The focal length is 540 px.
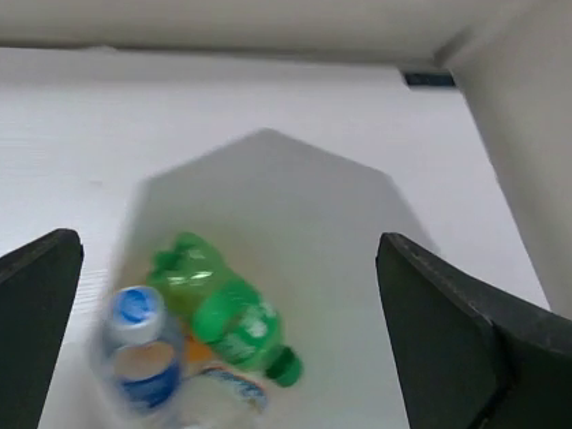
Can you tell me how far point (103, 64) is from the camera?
0.589m

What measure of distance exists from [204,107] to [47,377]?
0.532 meters

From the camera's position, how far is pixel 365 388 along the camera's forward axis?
0.396 metres

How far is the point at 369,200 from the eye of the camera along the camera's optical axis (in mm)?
348

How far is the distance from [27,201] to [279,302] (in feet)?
0.871

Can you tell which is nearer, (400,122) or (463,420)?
(463,420)

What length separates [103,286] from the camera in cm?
51.3

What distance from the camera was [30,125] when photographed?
530 mm

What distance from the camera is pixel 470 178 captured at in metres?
0.793

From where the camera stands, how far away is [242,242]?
41.2 centimetres

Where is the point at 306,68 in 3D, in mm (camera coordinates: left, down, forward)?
(-27, -198, 724)

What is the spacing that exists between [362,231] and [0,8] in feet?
1.399

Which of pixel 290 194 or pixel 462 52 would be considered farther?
pixel 462 52

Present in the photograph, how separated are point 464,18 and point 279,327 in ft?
1.946

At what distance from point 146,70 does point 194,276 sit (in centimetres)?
32.4

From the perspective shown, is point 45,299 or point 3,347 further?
point 45,299

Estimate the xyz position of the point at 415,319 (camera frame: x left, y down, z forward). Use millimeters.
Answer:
(-28, 22, 120)

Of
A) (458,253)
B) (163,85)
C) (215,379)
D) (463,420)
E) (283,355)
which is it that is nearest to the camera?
(463,420)

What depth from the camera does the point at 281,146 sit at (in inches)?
12.57

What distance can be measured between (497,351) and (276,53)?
0.677 meters

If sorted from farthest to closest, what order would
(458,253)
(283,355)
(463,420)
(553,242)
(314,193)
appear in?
1. (553,242)
2. (458,253)
3. (283,355)
4. (314,193)
5. (463,420)

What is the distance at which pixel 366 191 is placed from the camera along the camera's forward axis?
0.344 metres

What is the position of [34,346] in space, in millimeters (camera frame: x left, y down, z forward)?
(57, 30, 119)
